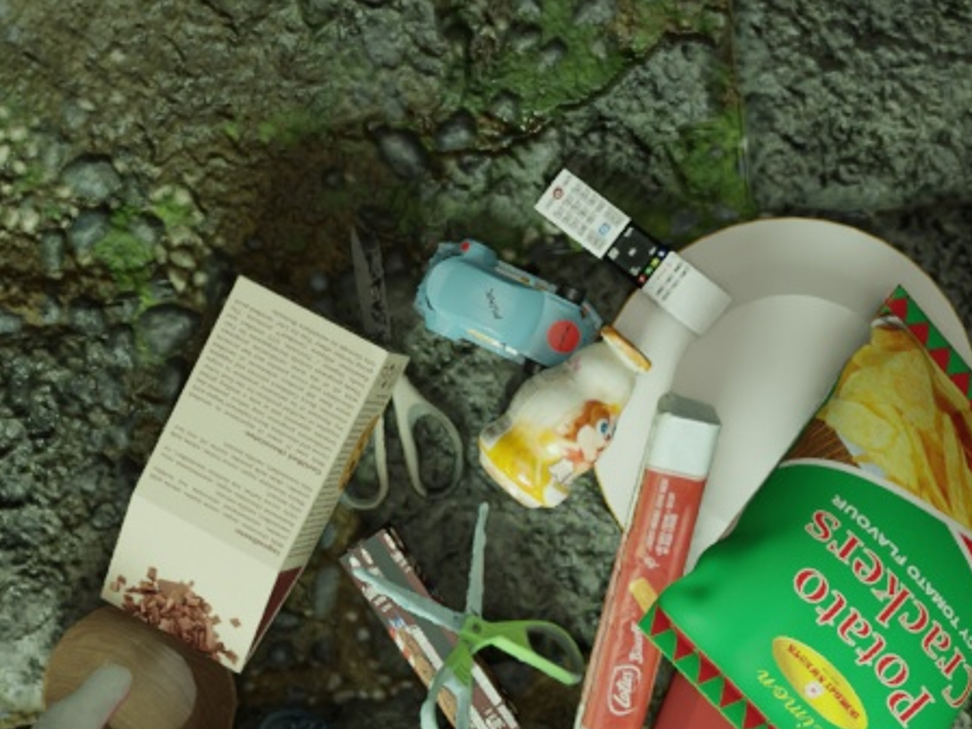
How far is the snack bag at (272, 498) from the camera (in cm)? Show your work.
Opposite edges: (323, 317), (167, 632)
Actual size parallel to the image plane: about 20.2 cm
Apparent size = sqrt((323 - 167)^2 + (632 - 317)^2) = 352 px
Focal length: about 1990 px
Depth = focal length * actual size / apparent size = 1990 * 20.2 / 352 = 114.2 cm
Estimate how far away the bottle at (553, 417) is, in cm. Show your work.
Opposite edges: (625, 339), (506, 492)
Actual size parallel to the image plane: about 11.1 cm
Apparent size = sqrt((625 - 506)^2 + (492 - 339)^2) = 194 px
Depth = focal length * actual size / apparent size = 1990 * 11.1 / 194 = 113.9 cm
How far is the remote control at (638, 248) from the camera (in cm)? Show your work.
Opposite edges: (547, 186), (717, 318)
Actual size parallel to the image plane: about 12.4 cm
Apparent size = sqrt((717 - 547)^2 + (318 - 186)^2) = 215 px
Depth = focal length * actual size / apparent size = 1990 * 12.4 / 215 = 114.8 cm
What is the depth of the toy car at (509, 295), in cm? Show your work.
Opposite edges: (436, 249), (593, 339)
Actual size parallel to the image plane: about 10.5 cm
Apparent size = sqrt((593 - 436)^2 + (339 - 249)^2) = 181 px
Depth = focal length * actual size / apparent size = 1990 * 10.5 / 181 = 115.4 cm
